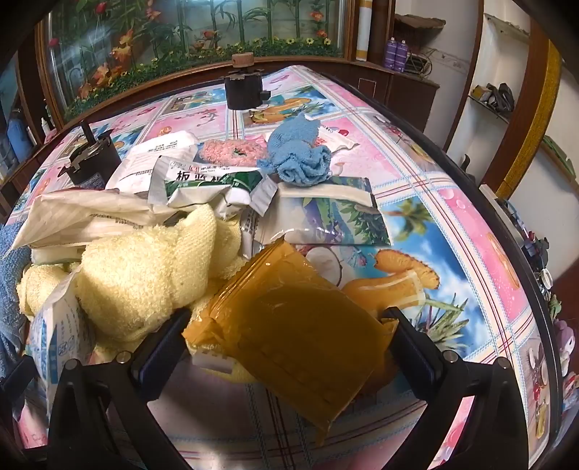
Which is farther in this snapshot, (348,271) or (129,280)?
(348,271)

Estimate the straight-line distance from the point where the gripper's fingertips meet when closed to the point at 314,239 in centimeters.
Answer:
4.4

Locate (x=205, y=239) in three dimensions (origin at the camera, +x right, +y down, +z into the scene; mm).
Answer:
(-34, -2, 89)

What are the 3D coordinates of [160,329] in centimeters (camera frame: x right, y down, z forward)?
(-5.4, 3.6, 8.0)

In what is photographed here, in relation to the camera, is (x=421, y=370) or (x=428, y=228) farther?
(x=428, y=228)

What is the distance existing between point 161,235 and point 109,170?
150 mm

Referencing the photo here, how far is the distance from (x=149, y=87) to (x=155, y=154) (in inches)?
44.58

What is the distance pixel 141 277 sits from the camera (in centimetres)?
7.5

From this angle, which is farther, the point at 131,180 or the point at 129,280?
the point at 131,180

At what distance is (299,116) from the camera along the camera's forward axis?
0.170 meters

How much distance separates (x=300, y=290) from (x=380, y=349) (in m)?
0.042

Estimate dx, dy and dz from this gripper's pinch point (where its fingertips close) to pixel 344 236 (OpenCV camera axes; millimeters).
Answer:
(34, -42, 5)

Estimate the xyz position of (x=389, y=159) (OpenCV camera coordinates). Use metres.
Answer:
(0.097, -0.080, 0.183)

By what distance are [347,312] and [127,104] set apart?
4.530 feet

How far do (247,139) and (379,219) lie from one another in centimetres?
17.1

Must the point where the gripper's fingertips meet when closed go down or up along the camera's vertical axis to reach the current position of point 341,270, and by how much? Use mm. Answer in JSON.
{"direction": "up", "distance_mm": 21}

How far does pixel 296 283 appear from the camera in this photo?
0.308 ft

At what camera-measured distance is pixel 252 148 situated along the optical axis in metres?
0.157

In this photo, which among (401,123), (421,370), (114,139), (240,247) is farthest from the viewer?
(114,139)

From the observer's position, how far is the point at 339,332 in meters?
0.080

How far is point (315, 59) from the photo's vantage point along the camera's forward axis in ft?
2.872

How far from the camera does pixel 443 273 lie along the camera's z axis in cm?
12.0

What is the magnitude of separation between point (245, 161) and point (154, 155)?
0.087 metres

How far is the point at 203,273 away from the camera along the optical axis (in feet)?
0.286

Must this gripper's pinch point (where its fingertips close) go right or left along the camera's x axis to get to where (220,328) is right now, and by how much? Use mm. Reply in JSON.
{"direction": "left", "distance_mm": 28}

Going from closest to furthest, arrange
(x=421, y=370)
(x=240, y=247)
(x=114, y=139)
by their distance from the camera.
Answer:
(x=421, y=370) → (x=240, y=247) → (x=114, y=139)

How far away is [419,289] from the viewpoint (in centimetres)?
11.9
